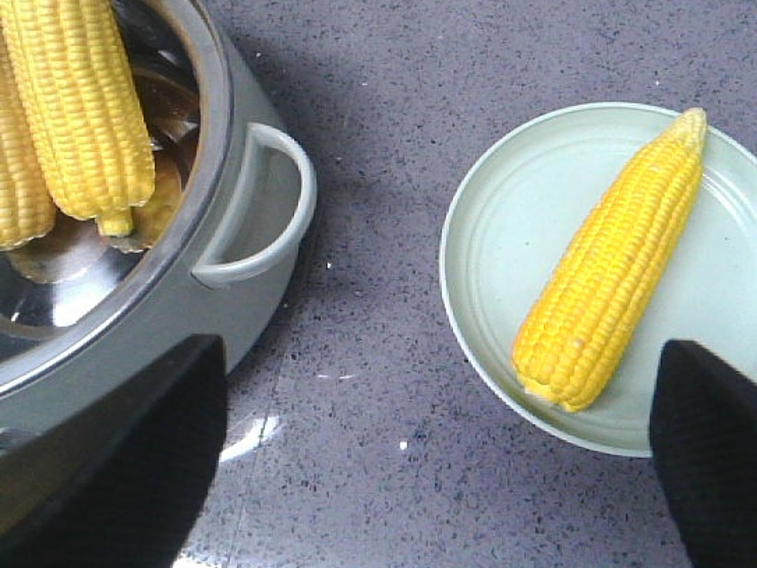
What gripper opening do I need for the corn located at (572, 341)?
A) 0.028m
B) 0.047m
B)
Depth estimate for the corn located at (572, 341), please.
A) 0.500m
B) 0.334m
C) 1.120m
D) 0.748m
B)
